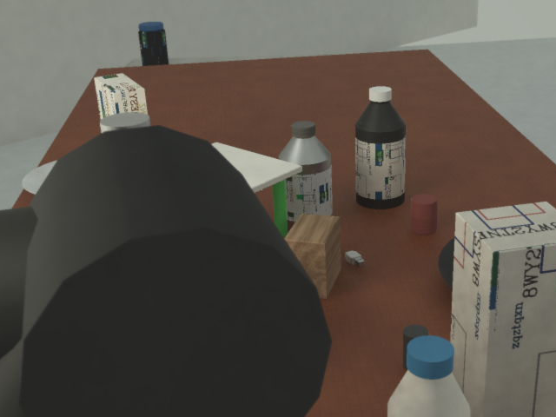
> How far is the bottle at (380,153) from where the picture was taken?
Around 1.036 m
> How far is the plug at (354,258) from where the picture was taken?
Around 0.923 m
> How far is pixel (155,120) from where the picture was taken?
Around 1.504 m
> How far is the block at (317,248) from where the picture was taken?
Around 0.833 m
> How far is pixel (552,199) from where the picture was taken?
Around 1.069 m
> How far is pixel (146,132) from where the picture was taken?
Around 0.305 m
